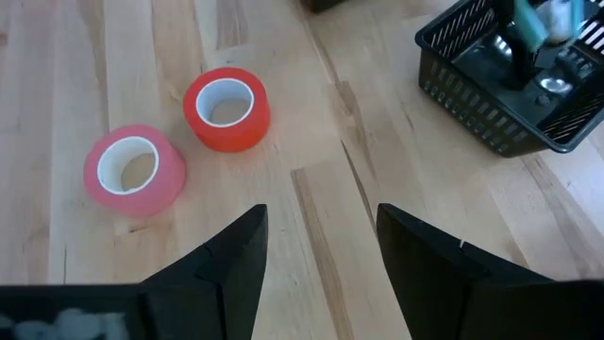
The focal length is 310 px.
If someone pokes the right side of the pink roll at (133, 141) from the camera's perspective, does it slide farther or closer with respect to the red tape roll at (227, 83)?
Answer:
farther
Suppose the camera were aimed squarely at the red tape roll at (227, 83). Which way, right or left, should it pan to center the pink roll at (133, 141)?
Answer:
left
